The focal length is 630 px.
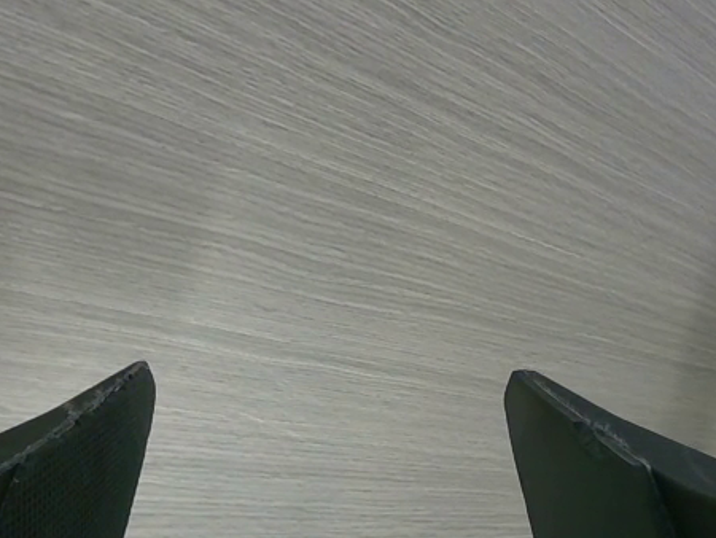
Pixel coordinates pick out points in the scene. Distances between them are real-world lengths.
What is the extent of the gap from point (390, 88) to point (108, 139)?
0.495 ft

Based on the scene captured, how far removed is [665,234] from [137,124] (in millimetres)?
399

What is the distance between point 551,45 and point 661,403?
0.987 feet

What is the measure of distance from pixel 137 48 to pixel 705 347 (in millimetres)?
501

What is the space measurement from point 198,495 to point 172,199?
0.483 ft

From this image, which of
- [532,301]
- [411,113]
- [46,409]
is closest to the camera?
[46,409]

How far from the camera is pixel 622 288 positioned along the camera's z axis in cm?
46.7

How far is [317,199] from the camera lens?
32.7 cm

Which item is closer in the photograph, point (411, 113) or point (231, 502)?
point (231, 502)

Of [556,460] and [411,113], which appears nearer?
[556,460]

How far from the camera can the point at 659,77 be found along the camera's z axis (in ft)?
1.521

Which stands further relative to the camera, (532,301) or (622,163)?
(622,163)

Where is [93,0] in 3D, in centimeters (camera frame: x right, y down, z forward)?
(-11.1, -11.2, 26.3)

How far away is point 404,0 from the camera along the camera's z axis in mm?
343

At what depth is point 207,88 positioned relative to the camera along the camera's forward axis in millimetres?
292

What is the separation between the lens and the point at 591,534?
98 millimetres

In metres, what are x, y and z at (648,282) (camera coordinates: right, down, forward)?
(0.223, 0.011, 0.482)

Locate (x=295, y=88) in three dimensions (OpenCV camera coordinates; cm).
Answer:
(-3.1, -9.0, 31.5)

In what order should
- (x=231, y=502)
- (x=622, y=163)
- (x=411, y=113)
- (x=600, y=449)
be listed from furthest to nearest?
(x=622, y=163)
(x=411, y=113)
(x=231, y=502)
(x=600, y=449)

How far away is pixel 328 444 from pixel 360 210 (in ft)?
0.429

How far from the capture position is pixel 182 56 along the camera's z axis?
0.284 metres

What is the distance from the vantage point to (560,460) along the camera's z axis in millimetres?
111

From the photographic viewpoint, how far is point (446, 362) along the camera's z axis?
1.257ft
